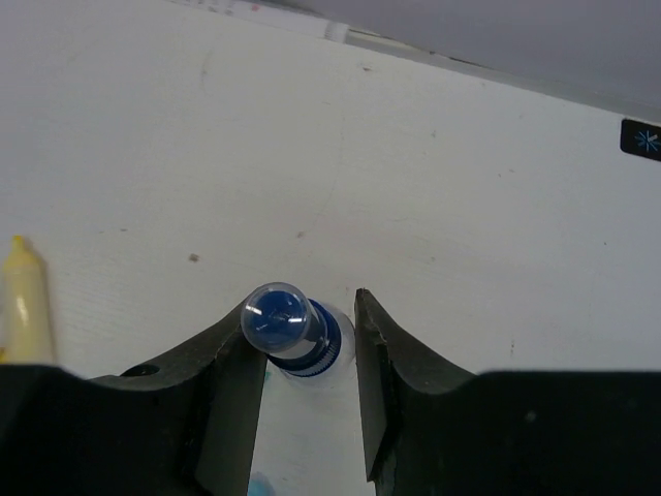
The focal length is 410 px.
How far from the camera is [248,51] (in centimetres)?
34.1

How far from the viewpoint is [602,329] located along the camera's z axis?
0.852 ft

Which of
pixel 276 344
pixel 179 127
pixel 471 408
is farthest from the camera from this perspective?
pixel 179 127

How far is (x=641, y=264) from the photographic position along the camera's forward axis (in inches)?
10.88

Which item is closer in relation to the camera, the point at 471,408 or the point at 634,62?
the point at 471,408

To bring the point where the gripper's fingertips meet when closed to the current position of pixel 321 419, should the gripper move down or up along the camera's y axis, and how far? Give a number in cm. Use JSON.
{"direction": "down", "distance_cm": 8.1}

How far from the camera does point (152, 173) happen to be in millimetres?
297

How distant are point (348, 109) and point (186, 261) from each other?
0.17 metres

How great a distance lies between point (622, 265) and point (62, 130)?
0.42 m

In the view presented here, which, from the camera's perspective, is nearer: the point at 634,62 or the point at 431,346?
the point at 431,346

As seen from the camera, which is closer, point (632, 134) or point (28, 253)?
point (28, 253)

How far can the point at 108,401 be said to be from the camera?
0.04 meters

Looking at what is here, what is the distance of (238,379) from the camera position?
92 mm

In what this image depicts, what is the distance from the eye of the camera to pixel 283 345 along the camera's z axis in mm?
108

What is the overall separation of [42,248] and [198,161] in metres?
0.12

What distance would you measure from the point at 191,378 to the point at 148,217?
24.4cm

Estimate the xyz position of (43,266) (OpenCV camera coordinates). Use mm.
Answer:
(-193, 8, 269)

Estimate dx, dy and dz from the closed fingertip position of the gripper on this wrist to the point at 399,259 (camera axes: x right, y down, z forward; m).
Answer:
(0.053, -0.013, 0.126)

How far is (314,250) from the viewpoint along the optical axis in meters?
0.28

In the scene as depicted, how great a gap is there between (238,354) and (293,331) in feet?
0.07

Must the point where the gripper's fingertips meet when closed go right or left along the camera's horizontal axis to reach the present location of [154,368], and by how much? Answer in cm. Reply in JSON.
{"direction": "left", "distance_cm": 2.7}

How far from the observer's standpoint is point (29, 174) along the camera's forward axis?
0.29 metres

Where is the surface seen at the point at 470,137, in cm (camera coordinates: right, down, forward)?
(10.8, -9.0, 31.2)

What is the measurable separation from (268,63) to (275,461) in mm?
298

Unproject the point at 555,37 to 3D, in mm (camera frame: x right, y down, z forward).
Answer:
(185, -179, 330)

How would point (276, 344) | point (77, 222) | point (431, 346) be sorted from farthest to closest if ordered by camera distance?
point (77, 222) → point (431, 346) → point (276, 344)

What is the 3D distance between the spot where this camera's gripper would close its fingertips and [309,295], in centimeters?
11.7
